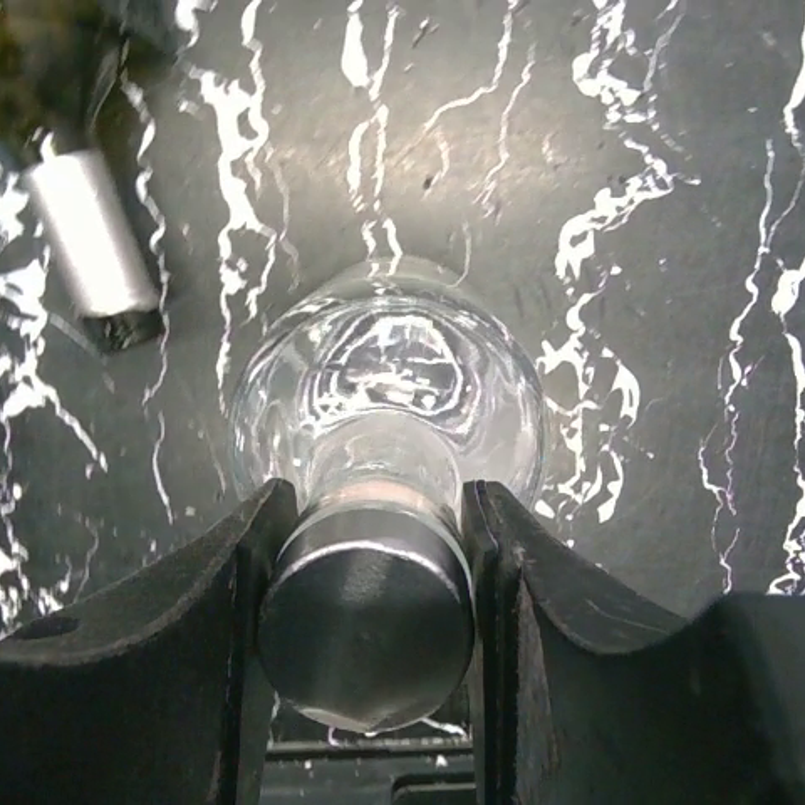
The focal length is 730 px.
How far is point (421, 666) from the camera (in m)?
0.111
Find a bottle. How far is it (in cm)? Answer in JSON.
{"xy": [17, 59], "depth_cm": 23.3}
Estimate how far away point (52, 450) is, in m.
0.334
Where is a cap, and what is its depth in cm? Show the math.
Location: (368, 607)
Edges: (345, 729), (392, 509)
Apparent size = √((392 − 345)² + (729 − 509)²) = 225 px
Actual size ≈ 3.5 cm
Distance from the camera = focal length × actual size ÷ apparent size = 730 × 3.5 ÷ 225 = 11.4 cm
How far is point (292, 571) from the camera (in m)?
0.108
